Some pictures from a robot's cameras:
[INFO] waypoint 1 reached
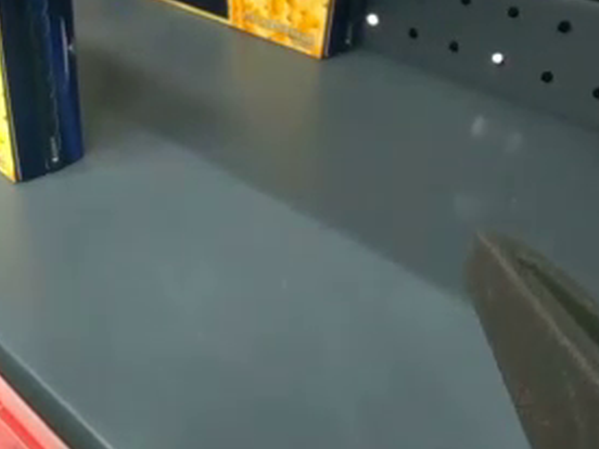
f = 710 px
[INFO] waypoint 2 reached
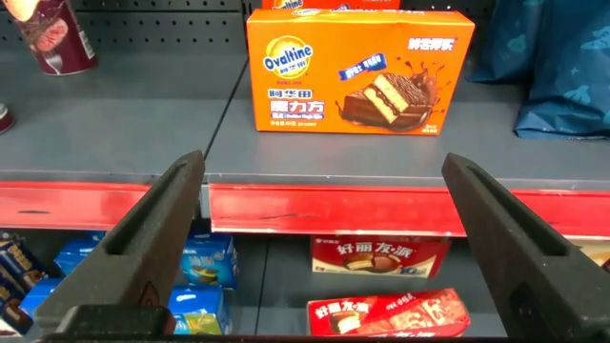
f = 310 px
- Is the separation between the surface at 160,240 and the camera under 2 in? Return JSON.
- {"answer": false}
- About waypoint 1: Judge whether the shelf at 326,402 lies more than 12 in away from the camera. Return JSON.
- {"answer": false}
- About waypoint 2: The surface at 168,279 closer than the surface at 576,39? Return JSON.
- {"answer": true}
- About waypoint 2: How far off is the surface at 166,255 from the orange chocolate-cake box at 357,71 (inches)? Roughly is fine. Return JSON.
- {"answer_in": 9}
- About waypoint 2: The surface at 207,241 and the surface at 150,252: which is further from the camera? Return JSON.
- {"answer": "surface at 207,241"}
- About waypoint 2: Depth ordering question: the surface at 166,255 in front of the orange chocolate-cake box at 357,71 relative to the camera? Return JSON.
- {"answer": true}
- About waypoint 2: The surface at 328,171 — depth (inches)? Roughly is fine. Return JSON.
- {"answer_in": 10}
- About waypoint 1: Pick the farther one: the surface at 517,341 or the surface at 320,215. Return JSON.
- {"answer": "surface at 320,215"}
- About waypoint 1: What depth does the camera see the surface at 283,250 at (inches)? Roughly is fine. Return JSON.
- {"answer_in": 12}
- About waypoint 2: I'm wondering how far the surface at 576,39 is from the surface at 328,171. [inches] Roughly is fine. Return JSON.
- {"answer_in": 11}
